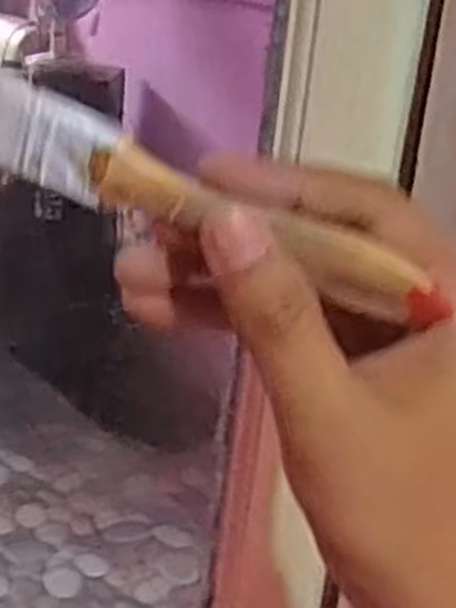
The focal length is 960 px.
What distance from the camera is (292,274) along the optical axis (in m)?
0.250

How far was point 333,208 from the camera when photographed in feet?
0.848

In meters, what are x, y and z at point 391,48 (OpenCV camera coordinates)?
(0.061, -0.097, 0.366)

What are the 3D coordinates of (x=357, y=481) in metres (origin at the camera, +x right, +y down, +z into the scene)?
(0.033, 0.045, 0.253)

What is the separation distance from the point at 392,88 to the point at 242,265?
0.514 ft

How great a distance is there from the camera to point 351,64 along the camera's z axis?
1.168 ft

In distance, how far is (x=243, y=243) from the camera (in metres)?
0.251

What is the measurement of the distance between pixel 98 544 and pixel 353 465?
1838 millimetres

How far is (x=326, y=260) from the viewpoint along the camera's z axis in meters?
0.253

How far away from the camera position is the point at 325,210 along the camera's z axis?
25.8cm

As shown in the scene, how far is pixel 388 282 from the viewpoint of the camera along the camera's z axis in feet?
0.828

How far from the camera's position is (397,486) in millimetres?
251

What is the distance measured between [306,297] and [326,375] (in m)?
0.021

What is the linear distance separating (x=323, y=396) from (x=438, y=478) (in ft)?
0.115

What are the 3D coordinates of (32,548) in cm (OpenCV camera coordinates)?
(-40.3, 50.1, 197.1)

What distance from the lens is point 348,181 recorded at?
264 millimetres
